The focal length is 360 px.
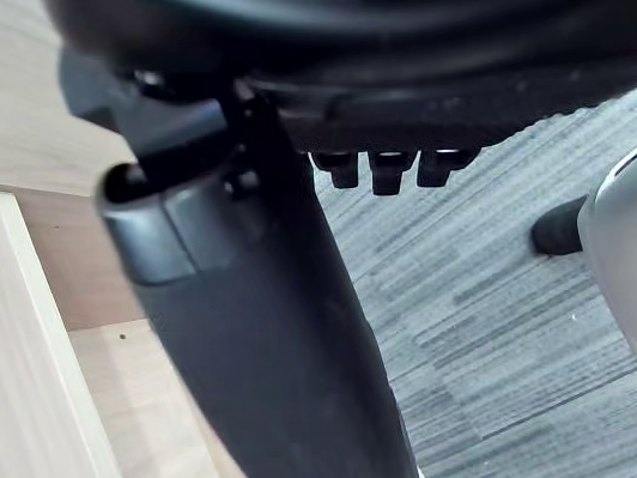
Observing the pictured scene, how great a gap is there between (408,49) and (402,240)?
589mm

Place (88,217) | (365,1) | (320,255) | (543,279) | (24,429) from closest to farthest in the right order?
1. (365,1)
2. (320,255)
3. (24,429)
4. (88,217)
5. (543,279)

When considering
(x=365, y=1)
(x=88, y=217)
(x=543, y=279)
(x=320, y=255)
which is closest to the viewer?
(x=365, y=1)

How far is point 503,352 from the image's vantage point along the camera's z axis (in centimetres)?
54.5

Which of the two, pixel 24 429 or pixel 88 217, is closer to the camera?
pixel 24 429

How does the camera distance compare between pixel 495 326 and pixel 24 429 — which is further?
pixel 495 326

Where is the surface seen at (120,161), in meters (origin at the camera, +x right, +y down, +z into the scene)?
(-0.212, -0.084, 0.395)

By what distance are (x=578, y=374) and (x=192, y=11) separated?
0.636m

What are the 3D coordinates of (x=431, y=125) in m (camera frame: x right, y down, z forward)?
(0.019, -0.019, 0.061)

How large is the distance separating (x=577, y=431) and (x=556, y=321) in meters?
0.157

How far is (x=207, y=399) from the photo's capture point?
0.061m

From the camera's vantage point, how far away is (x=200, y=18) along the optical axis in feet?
0.138

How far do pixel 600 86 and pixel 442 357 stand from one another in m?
0.596

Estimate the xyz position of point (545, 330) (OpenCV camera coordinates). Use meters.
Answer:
(0.332, 0.133, 0.519)

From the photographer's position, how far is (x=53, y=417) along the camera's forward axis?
0.931 feet

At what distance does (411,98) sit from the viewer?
2.10 inches

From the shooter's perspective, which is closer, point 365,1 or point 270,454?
point 365,1

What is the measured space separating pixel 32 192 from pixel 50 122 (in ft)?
0.259

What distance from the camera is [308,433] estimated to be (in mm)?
63

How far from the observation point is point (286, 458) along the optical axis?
6.4cm

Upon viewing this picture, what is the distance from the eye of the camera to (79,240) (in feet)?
1.502

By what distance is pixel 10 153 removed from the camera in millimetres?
317

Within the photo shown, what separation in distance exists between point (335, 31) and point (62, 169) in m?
0.405
